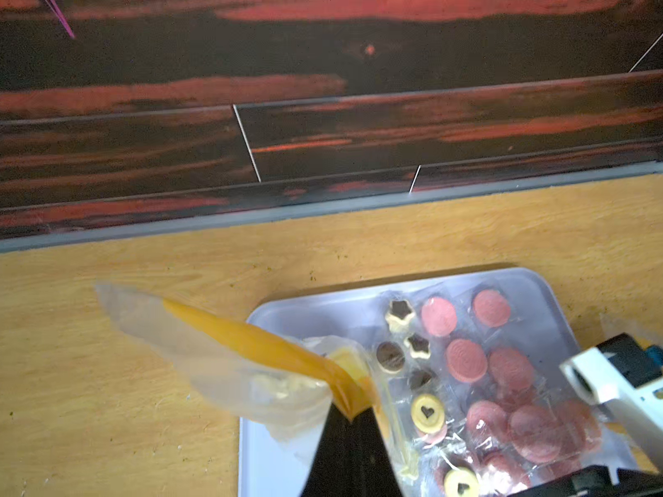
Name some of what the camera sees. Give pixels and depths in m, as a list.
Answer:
- tray (304,314): 0.332 m

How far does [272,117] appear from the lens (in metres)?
0.30

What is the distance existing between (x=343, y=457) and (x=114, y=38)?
302 mm

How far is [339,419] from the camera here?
0.261ft

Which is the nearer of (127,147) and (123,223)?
(127,147)

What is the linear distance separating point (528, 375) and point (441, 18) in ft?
1.10

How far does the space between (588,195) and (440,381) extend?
1.263 feet

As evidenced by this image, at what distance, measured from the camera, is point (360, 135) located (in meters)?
0.34

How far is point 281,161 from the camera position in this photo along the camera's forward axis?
0.35 m

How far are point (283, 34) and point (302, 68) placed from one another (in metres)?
0.03

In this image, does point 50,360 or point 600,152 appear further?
point 600,152

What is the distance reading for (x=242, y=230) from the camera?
393 mm

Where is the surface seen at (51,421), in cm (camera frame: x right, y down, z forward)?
(-28.0, 16.2, 29.2)

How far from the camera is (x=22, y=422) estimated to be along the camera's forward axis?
292 mm

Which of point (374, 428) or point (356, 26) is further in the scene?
point (356, 26)

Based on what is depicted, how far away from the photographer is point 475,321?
0.33 m

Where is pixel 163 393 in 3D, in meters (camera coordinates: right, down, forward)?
(-0.176, 0.143, 0.301)

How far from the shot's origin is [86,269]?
0.37 m
